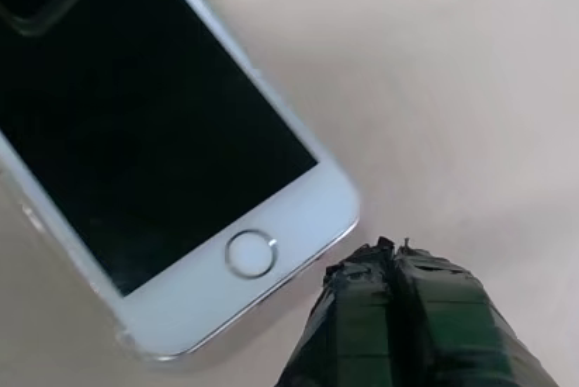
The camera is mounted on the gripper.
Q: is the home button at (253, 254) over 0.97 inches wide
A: No.
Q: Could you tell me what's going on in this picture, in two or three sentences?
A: A white smartphone with a dark screen and a round home button lies at an angle on a plain, pale surface. At the lower right, the dark green and black tips of a gripper point towards it. The phone seems to be in a clear case.
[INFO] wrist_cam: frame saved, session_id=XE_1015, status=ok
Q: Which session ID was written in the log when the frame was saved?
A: XE_1015
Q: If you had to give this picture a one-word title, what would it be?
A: Smartphone
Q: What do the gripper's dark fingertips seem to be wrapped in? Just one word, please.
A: Tape
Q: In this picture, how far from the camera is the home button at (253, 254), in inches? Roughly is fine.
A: About 5 inches.
